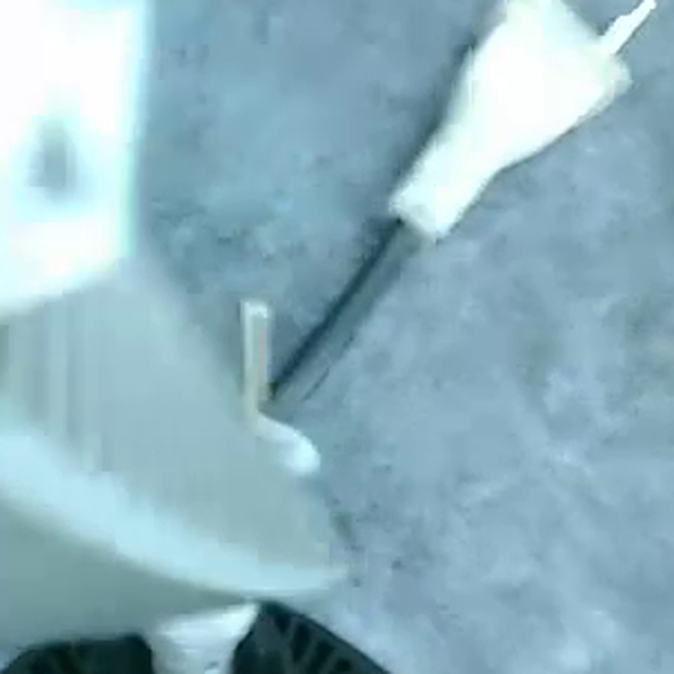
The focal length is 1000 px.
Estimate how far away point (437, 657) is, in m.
0.154
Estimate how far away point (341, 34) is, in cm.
16.8
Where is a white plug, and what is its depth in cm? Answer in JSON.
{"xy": [541, 70], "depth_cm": 16.1}
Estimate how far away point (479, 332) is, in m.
0.162
